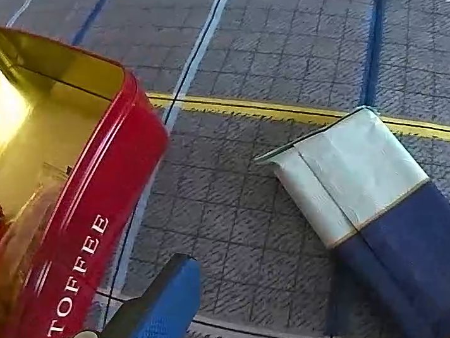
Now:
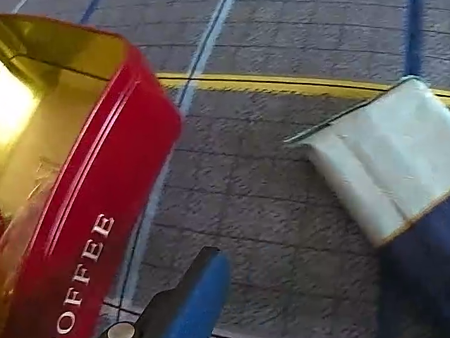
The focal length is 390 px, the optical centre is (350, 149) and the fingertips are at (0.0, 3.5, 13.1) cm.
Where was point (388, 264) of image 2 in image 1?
[338, 264]
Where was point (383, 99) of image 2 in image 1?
[340, 125]
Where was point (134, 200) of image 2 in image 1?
[126, 204]
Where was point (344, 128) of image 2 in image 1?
[305, 150]
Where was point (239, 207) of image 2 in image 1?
[216, 213]
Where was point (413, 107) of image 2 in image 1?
[364, 133]
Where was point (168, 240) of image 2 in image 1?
[154, 239]
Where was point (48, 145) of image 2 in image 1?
[45, 151]
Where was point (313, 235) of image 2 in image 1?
[277, 238]
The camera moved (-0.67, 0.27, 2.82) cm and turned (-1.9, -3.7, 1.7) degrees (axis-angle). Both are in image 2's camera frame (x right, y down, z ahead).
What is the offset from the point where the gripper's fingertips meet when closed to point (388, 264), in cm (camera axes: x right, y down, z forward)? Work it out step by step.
Match in image 1: (338, 264)
Lens distortion: small
Corrected for the turn = (338, 264) rotated by (1.9, 3.7, -1.7) degrees = (366, 250)
Parallax in x = 366 - 388 = -22 px
Pixels from centre = 366 - 350 = 16 px
Depth = (focal length × move right - pixels from centre × move ahead) / parallax = (390 × (-0.67) - 16 × 2.82) / (-22) = (-261.3 - 45.12) / (-22) = -306.42 / (-22) = 13.9 cm
Right of the camera = (x - centre x) × depth / focal length = (388 - 350) × 13.9 / 390 = 1.4 cm
Down from the camera = (y - centre y) × depth / focal length = (264 - 149) × 13.9 / 390 = 4.1 cm
From the fingertips = (right, down, depth) - fingertips = (1.4, 4.1, 13.9) - (0.0, 3.5, 13.1) = (1.4, 0.6, 0.8) cm
If I closed now, would that point be between the fingertips? maybe
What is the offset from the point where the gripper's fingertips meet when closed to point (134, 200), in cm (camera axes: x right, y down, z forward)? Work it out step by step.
Match in image 1: (126, 204)
Lens distortion: too large to triangulate
Estimated depth ≈ 13.9 cm
Right of the camera ≈ -8.7 cm
Down from the camera ≈ 2.1 cm
From the fingertips = (right, down, depth) - fingertips = (-8.7, 2.1, 13.9) - (0.0, 3.5, 13.1) = (-8.7, -1.4, 0.8) cm
If I closed now, would that point be between the fingertips? no
